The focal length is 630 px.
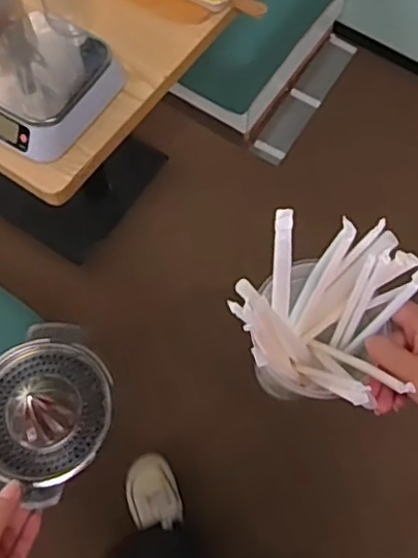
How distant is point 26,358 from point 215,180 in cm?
121.7

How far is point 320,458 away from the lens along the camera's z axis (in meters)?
1.46

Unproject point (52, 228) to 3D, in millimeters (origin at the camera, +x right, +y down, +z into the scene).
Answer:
(-410, -132, 1644)

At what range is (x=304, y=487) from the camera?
145.3 centimetres

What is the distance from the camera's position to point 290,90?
1827 mm

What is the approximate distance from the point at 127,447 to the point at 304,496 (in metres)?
0.41

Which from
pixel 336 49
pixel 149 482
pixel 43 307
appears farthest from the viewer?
pixel 336 49

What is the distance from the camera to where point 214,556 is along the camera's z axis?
141.7 cm

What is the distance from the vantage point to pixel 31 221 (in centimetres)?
174.4

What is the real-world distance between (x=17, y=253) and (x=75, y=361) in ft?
3.80

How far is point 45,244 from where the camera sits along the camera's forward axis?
1.71m

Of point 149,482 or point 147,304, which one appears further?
point 147,304

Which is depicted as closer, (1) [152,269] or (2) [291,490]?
(2) [291,490]

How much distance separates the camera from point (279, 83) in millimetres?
1741

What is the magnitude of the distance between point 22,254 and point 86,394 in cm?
116.8

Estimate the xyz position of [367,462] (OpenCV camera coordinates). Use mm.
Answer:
(356, 407, 1434)

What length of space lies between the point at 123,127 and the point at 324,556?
3.343 feet

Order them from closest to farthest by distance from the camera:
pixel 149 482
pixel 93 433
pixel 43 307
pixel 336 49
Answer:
pixel 93 433 < pixel 149 482 < pixel 43 307 < pixel 336 49

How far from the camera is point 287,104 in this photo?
6.025ft

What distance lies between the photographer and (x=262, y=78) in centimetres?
153.3

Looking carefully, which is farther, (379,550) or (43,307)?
(43,307)

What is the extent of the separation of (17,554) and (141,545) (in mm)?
900

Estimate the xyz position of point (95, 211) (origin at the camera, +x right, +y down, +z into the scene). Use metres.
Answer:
(-0.298, -0.178, 1.643)
